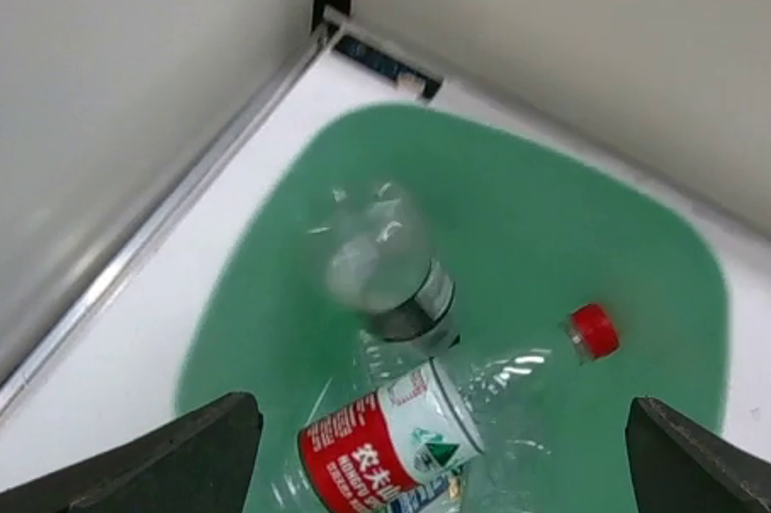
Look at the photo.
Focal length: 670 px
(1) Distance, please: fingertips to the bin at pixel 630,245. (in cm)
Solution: Around 21.7 centimetres.
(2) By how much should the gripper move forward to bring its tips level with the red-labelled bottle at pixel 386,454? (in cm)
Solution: Around 10.1 centimetres.
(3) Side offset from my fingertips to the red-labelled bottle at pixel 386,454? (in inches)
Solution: 1.5 inches left.
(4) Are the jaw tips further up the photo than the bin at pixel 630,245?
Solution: No.
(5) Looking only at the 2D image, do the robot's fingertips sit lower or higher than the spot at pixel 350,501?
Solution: Higher.
